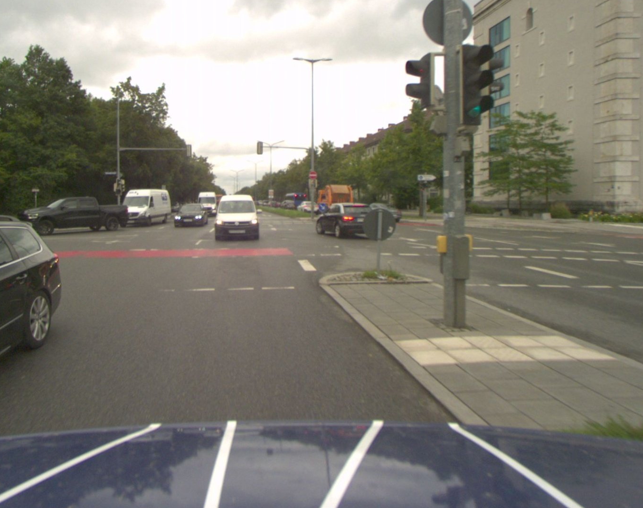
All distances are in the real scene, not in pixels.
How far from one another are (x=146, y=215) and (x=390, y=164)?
2426 cm

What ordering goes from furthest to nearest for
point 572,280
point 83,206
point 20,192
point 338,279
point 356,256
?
point 20,192, point 83,206, point 356,256, point 572,280, point 338,279

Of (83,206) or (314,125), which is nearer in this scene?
(83,206)

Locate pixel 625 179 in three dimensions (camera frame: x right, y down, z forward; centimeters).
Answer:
(2105, -562, 3578)

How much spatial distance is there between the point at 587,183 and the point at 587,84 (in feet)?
25.3

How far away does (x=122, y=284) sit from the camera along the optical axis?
838cm

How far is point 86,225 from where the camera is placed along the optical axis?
21.1 metres

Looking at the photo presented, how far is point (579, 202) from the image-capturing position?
3896 cm

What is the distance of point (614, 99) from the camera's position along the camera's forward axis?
35.2m

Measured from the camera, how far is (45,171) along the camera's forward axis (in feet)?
104

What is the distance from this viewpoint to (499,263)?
43.5 feet

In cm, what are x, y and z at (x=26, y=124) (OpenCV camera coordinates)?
(-2548, -1097, 3213)

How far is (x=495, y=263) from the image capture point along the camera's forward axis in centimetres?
1316

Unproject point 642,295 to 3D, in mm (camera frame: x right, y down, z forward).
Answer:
(5682, 666, 9473)

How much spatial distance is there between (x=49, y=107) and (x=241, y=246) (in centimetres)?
3162

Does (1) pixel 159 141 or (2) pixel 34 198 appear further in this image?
(1) pixel 159 141

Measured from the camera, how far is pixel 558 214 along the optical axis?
36.2 m

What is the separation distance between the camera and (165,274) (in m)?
9.64

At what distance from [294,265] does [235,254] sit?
2.85m

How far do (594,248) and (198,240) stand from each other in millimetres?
15306

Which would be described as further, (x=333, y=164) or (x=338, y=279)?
(x=333, y=164)

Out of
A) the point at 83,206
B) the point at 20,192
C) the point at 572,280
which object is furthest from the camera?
the point at 20,192

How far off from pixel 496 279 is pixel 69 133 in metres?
37.7
